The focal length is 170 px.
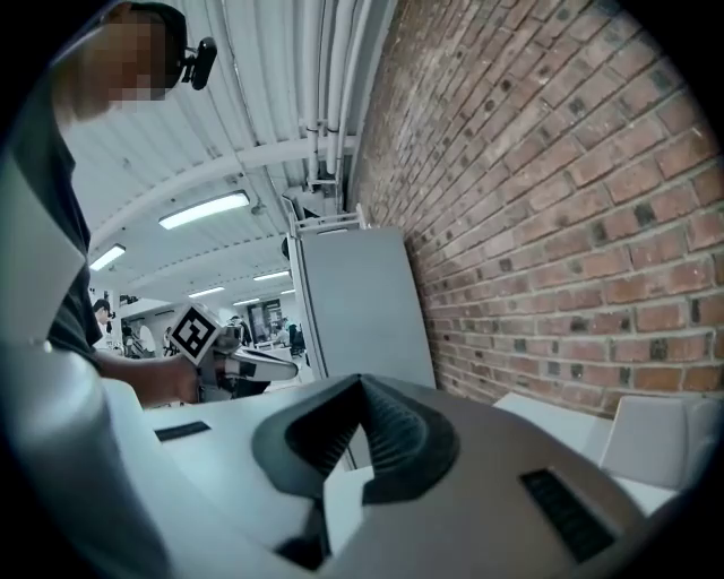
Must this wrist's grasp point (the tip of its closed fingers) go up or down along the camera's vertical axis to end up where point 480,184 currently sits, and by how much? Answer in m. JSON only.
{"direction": "up", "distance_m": 0.374}

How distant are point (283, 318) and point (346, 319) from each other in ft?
9.590

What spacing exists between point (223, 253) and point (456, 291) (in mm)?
3976

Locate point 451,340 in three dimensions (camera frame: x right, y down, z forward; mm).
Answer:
(399, 227, 702)

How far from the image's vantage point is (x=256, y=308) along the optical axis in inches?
122.09

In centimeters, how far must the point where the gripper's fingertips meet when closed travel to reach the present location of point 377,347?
65.7

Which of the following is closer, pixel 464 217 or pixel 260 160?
pixel 464 217

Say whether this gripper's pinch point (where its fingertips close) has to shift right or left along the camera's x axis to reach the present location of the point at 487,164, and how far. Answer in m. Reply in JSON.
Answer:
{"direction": "right", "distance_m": 0.364}

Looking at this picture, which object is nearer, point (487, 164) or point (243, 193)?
point (487, 164)

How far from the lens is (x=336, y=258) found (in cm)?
75.0

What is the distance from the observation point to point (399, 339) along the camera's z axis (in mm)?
755

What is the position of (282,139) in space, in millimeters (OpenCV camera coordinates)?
(-842, -1572, 1331)

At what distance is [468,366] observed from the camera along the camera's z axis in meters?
0.607

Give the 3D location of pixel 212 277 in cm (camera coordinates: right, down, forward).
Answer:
(-325.1, -27.8, 296.3)

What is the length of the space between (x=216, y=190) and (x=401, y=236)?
2.393 m

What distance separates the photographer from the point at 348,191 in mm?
2036

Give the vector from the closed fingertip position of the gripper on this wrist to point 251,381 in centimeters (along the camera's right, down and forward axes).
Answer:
(-17.8, 9.8, 12.8)

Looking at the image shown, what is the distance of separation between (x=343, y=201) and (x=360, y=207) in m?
0.866

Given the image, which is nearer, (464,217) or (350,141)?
(464,217)

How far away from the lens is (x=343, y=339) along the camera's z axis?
0.704m

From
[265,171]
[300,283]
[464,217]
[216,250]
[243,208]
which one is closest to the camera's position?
[464,217]

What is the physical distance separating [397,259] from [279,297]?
305.7cm

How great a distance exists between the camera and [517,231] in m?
0.342

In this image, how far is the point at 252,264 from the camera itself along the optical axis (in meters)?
3.069

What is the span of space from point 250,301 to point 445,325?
12.138ft

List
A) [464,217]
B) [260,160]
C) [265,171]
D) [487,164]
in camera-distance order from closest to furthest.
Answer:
[487,164] → [464,217] → [260,160] → [265,171]

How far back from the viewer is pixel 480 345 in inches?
21.28
